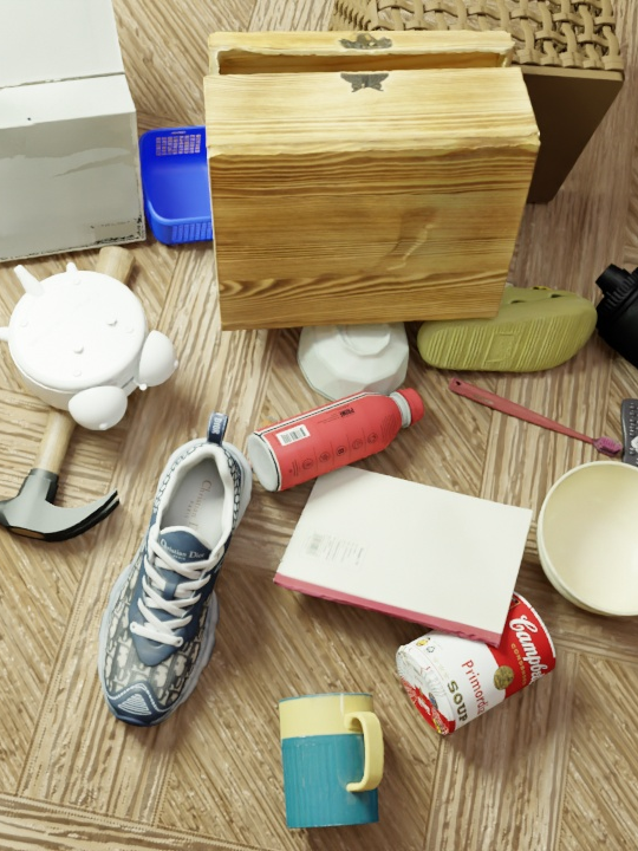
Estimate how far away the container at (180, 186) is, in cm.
112.4
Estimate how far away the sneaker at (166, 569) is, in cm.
93.6
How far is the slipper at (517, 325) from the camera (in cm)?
112.5
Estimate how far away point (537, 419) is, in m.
1.11
